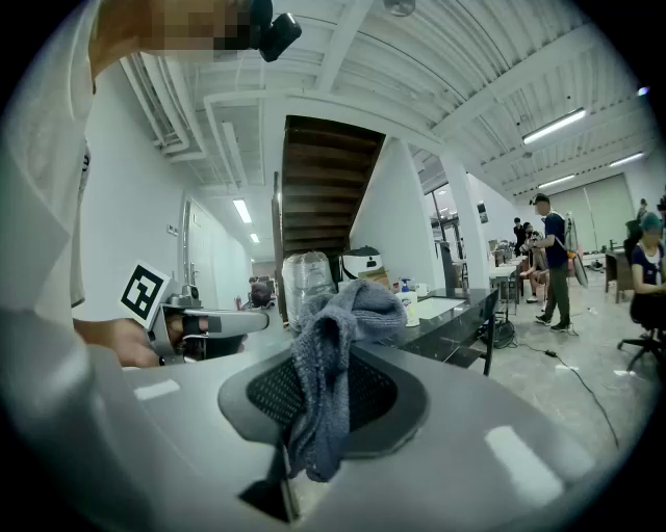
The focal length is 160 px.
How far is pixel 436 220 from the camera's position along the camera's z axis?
21.584 ft

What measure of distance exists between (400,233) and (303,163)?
59.64 inches

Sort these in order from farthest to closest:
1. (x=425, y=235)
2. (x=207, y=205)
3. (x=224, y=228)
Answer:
(x=224, y=228)
(x=207, y=205)
(x=425, y=235)

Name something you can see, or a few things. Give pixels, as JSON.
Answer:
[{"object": "soft cloth", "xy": [332, 354]}]

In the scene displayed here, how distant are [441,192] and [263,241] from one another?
7.903 m

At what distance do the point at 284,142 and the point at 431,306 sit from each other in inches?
78.46

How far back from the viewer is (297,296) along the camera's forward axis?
1.793 metres

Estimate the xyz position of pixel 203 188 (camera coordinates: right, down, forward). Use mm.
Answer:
(-1961, -1098, 1910)

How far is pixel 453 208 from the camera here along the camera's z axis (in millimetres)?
5755

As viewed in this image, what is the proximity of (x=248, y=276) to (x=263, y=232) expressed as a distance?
166.4cm

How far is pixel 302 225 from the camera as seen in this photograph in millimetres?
2468

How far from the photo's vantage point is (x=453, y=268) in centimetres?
192.5

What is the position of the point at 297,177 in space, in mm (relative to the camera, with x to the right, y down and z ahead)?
(-425, -1056, 1852)

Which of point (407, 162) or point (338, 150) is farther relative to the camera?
point (338, 150)

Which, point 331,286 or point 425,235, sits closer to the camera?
point 425,235

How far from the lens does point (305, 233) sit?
2699 mm

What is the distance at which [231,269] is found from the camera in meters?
3.537

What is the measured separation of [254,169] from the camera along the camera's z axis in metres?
2.031
